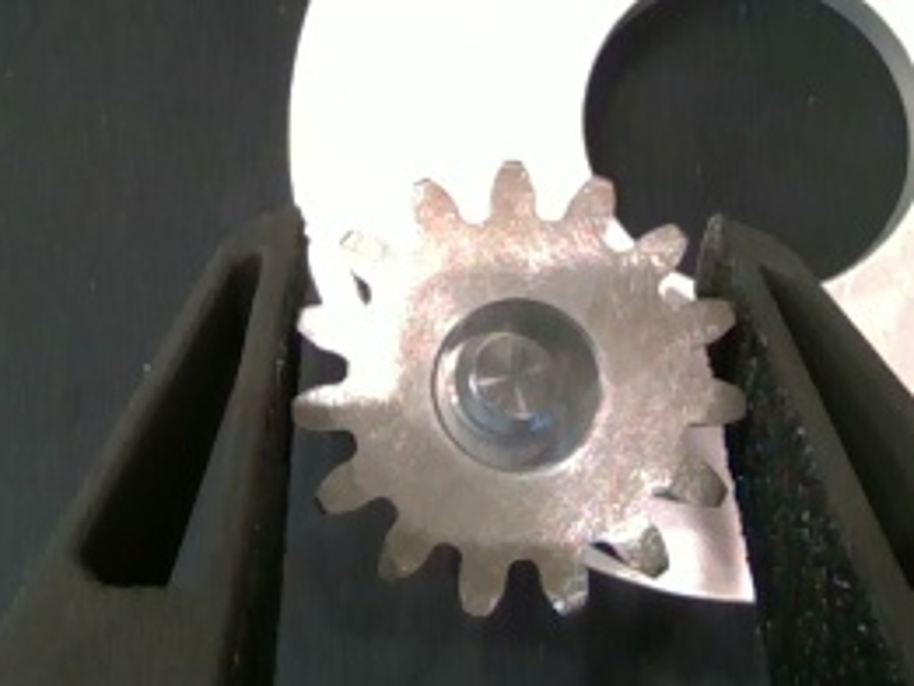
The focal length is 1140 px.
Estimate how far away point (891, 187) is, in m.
0.172
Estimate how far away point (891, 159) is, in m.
0.172
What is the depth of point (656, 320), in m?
0.105
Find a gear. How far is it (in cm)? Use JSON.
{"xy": [527, 390], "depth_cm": 10.5}
